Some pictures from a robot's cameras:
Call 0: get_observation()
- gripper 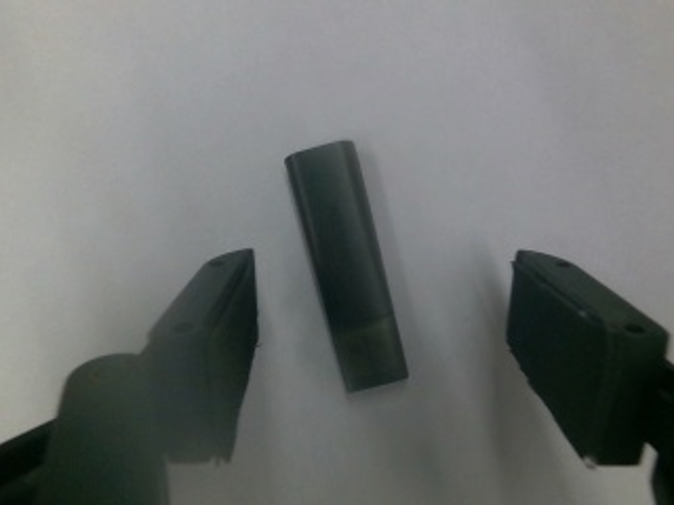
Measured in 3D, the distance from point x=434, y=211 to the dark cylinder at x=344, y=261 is 3 centimetres.
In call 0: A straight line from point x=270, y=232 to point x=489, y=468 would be 8 centimetres long.
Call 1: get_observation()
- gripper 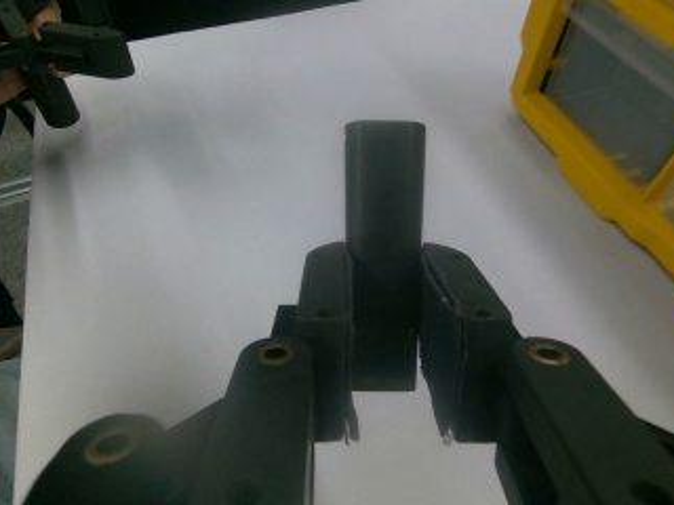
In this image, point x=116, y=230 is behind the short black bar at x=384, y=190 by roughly 22 centimetres.
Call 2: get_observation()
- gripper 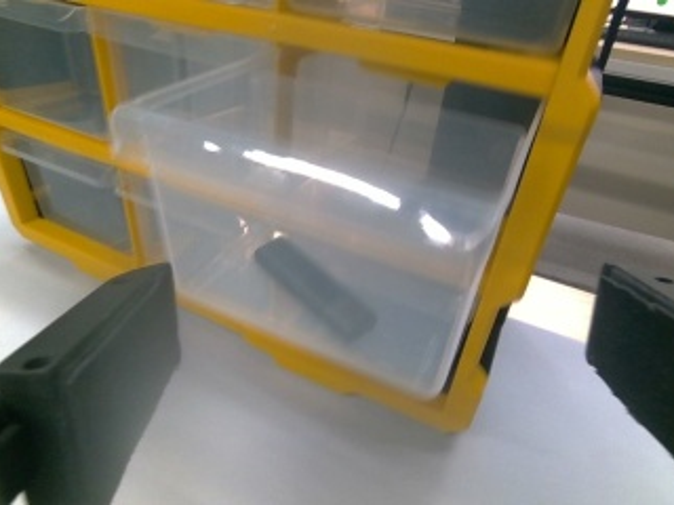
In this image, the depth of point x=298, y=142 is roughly 23 centimetres.
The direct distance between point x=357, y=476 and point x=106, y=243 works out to 26 centimetres.
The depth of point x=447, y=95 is 19 centimetres.
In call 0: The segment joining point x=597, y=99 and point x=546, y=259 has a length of 6 centimetres.
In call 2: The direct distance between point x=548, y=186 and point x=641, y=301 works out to 11 centimetres.
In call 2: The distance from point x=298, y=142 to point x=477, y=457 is 20 centimetres.
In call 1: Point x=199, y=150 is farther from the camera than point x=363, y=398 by 11 centimetres.
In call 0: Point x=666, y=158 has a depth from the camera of 12 centimetres.
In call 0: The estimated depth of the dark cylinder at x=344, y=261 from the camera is 11 centimetres.
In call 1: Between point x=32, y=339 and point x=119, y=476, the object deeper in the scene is point x=32, y=339.
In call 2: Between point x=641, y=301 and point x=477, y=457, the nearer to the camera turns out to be point x=641, y=301.
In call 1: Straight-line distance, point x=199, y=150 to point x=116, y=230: 9 centimetres.
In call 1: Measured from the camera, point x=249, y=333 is 26 centimetres away.
